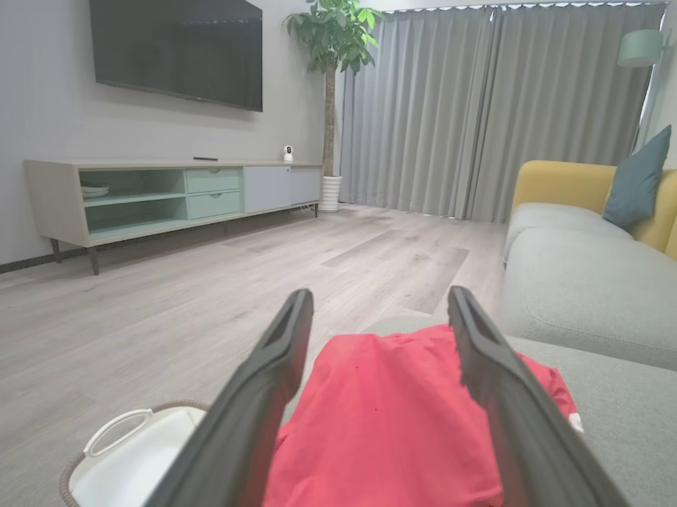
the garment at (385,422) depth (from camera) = 27 cm.
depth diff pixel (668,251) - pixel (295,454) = 96 cm.
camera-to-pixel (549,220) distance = 167 cm.
